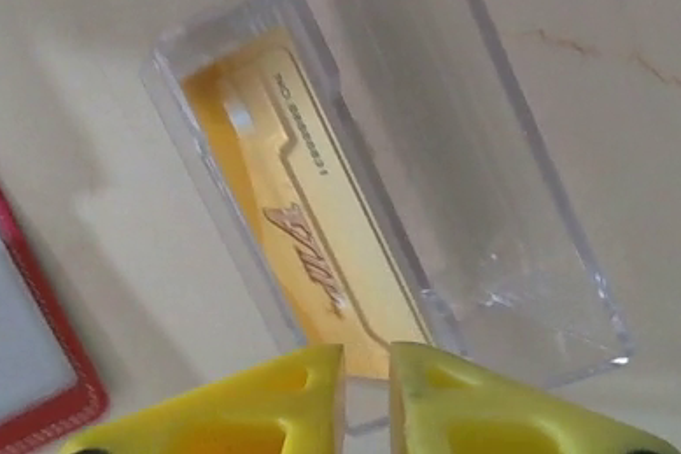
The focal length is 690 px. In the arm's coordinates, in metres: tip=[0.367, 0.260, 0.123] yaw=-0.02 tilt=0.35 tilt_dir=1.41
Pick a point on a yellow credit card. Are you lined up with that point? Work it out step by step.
Yellow credit card: at (301, 219)
Where the gripper would land: (354, 251)
Offset right in the picture ≈ -0.012 m
Offset up in the picture ≈ 0.004 m
Picture right, in the arm's axes = (cos(yaw), sin(yaw)) = (cos(-0.02), sin(-0.02)) = (1.000, -0.020)
Picture up, in the arm's axes = (-sin(yaw), cos(yaw)) = (0.020, 1.000)
Move = offset right × picture right + offset up × picture up = -0.012 × (1.000, -0.020) + 0.004 × (0.020, 1.000) = (-0.012, 0.004) m
Target = tip + move = (0.367, 0.260) + (-0.012, 0.004) = (0.355, 0.264) m
Distance to move = √((-0.012)² + 0.004²) = 0.013 m
Lined up (within 0.02 m)? 0.013 < 0.02, so yes
